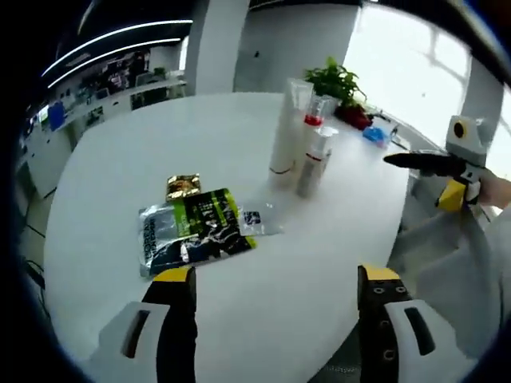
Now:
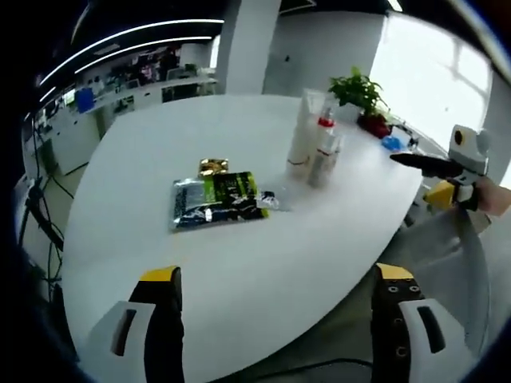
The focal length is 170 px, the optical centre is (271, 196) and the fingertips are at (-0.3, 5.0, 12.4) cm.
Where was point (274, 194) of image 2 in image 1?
[259, 214]
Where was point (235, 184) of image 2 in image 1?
[210, 207]
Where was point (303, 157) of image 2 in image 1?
[289, 163]
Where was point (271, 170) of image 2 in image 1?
[251, 182]
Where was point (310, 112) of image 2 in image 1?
[295, 109]
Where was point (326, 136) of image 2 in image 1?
[316, 137]
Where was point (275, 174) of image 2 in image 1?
[257, 186]
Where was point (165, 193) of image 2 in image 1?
[133, 227]
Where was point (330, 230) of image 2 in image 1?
[329, 250]
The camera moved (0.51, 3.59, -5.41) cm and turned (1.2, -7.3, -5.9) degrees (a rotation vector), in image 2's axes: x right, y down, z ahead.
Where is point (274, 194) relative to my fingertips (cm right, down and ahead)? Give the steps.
Match in image 1: (259, 214)
Lens distortion: small
Corrected for the turn = (259, 214) rotated by (-1.2, 7.3, 5.9) degrees = (279, 217)
Parallax in y = 217 − 194 = 23 px
Pixels from centre = 217 − 196 = 21 px
Depth = (focal length × move down − pixels from centre × move ahead) ÷ parallax = (170 × 3.59 − 21 × (-5.41)) ÷ 23 = (610.3 − (-113.61)) ÷ 23 = 723.91 ÷ 23 = 31.5 cm
Right of the camera = (x − centre x) × depth ÷ focal length = (274 − 271) × 31.5 ÷ 170 = 0.6 cm
Down from the camera = (y − centre y) × depth ÷ focal length = (194 − 196) × 31.5 ÷ 170 = -0.4 cm
Offset = (right, down, depth) − fingertips = (0.6, -0.4, 31.5) − (-0.3, 5.0, 12.4) = (0.9, -5.4, 19.1) cm
If I closed now, would that point be between the fingertips? no
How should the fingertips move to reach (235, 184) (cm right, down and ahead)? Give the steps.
Match in image 1: (210, 207)
Lens distortion: small
Corrected for the turn = (210, 207) rotated by (-1.2, 7.3, 5.9) degrees = (232, 205)
Parallax in y = 205 − 184 = 21 px
Pixels from centre = 205 − 196 = 9 px
Depth = (focal length × move down − pixels from centre × move ahead) ÷ parallax = (170 × 3.59 − 9 × (-5.41)) ÷ 21 = (610.3 − (-48.69)) ÷ 21 = 658.99 ÷ 21 = 31.4 cm
Right of the camera ≈ -6.9 cm
Down from the camera ≈ -2.3 cm
Offset = (right, down, depth) − fingertips = (-6.9, -2.3, 31.4) − (-0.3, 5.0, 12.4) = (-6.6, -7.3, 19.0) cm
If I closed now, would that point be between the fingertips? no
